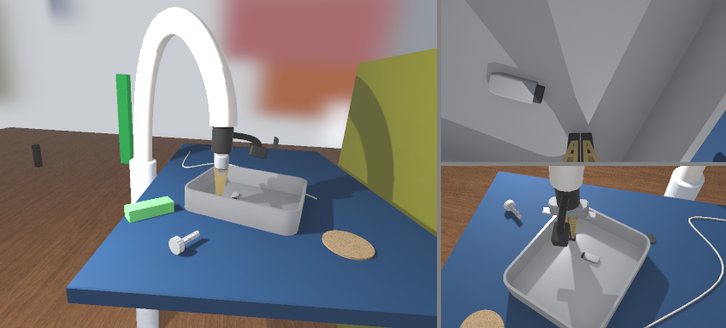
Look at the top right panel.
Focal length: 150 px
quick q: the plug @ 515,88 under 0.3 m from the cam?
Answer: Yes
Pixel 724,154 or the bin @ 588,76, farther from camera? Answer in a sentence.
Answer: In terms of distance to the camera, between pixel 724,154 and the bin @ 588,76 the larger belongs to pixel 724,154.
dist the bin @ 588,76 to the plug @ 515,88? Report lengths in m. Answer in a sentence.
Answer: The bin @ 588,76 and the plug @ 515,88 are 0.059 m apart.
